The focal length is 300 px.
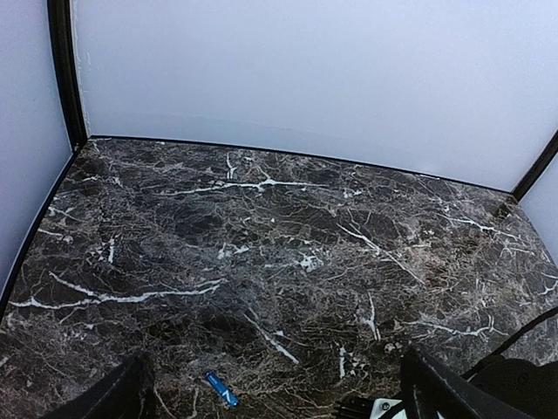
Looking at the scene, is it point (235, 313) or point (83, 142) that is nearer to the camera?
point (235, 313)

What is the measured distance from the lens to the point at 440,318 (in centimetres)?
37.5

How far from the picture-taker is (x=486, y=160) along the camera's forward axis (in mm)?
644

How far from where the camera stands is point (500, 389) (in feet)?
0.335

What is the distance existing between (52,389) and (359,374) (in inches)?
13.64

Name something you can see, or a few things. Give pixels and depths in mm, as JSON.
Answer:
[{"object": "blue battery", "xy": [221, 389], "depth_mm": 263}]

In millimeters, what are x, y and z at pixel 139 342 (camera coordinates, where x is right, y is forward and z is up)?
(-145, 284, -144)

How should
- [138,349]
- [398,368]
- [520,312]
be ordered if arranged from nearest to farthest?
[138,349] → [398,368] → [520,312]

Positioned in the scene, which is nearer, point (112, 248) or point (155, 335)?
point (155, 335)

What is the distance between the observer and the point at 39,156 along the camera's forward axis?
39.7cm

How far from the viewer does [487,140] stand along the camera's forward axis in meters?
0.595

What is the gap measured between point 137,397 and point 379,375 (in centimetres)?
31.6

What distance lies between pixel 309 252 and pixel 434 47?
440 mm

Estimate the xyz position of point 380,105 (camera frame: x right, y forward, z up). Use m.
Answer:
(0.212, 0.534, 0.205)

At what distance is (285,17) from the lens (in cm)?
40.9

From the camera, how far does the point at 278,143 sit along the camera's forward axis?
0.589 meters

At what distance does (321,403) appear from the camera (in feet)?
0.903

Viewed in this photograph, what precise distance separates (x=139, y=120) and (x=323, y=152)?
1.249ft
